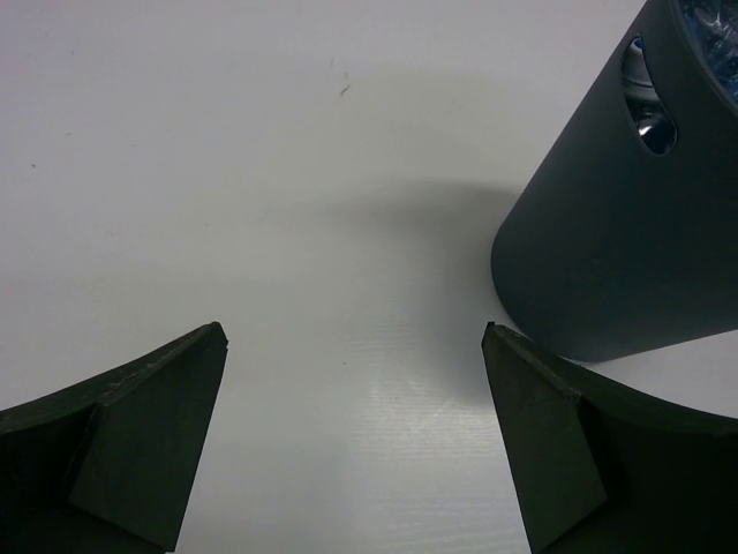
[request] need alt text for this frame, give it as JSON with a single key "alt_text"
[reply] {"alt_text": "Two dark gripper fingers over a pale surface, with a dark grey container holding clear plastic at the upper right."}
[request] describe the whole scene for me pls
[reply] A wrist or gripper camera looks down at a pale, slightly marked surface, with two dark gripper fingers coming in from the lower corners. A dark grey bin-like container with a slot in its side stands at the upper right, and some clear, shiny plastic shows inside it. Nothing is held between the fingers.
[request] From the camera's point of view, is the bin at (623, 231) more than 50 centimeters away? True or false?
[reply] False
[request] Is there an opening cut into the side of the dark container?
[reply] Yes, there's a rounded slot near its top.
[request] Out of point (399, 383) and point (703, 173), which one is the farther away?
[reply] My answer is point (399, 383).
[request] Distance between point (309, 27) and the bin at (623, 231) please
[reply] That's roughly 40.0 centimeters.
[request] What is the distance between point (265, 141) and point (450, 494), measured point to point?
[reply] That's roughly 33.0 centimeters.
